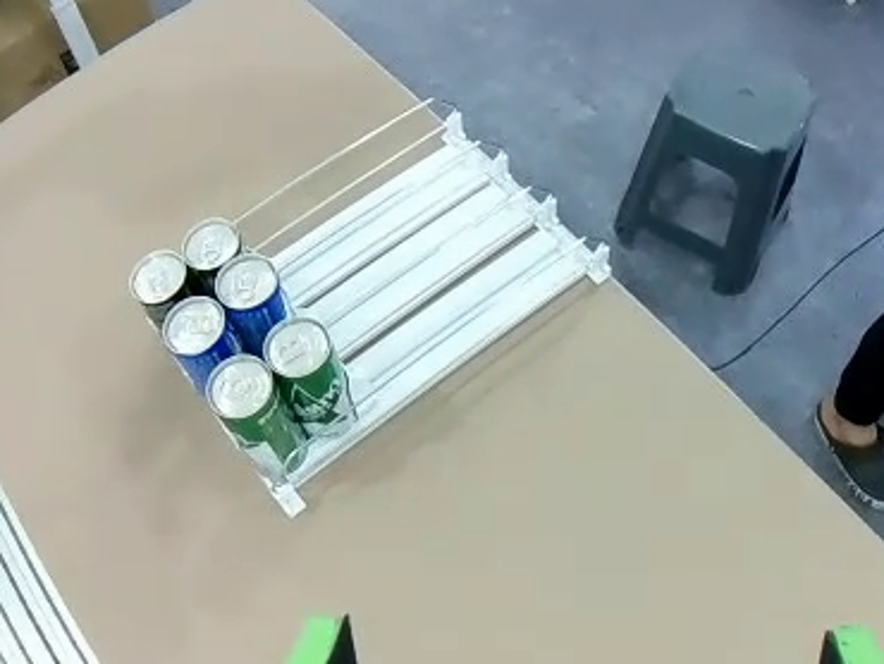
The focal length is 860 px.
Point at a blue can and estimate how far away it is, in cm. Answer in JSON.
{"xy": [199, 335], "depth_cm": 61.8}
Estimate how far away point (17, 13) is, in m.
1.637
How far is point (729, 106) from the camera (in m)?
1.554
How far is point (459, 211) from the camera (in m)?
0.841
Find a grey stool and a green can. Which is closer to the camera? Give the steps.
Grey stool: at (734, 113), depth ≈ 154.7 cm
Green can: at (299, 352), depth ≈ 61.9 cm
Comparison: 61.9 < 154.7
Closer to the camera: green can
